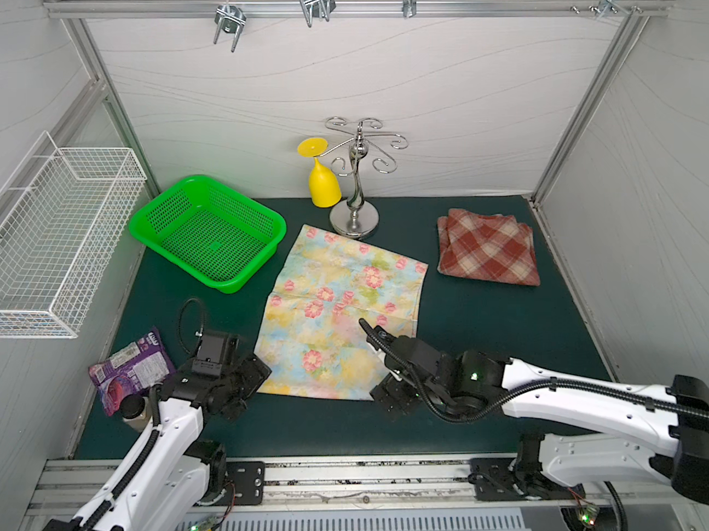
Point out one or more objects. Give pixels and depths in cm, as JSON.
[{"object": "red plaid skirt", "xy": [493, 248], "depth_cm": 108.9}, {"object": "white vent strip", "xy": [231, 524], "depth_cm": 71.3}, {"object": "chrome cup holder stand", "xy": [357, 216], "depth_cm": 116.9}, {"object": "aluminium crossbar rail", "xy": [53, 4], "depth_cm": 78.0}, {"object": "metal bracket", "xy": [608, 0], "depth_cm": 78.5}, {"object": "metal hook clamp", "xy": [408, 8], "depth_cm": 80.1}]
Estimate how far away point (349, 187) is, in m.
1.08
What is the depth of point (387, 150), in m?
0.95
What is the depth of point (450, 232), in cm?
110.7
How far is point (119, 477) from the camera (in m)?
0.47
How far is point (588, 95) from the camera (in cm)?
100.3
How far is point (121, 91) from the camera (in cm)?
99.1
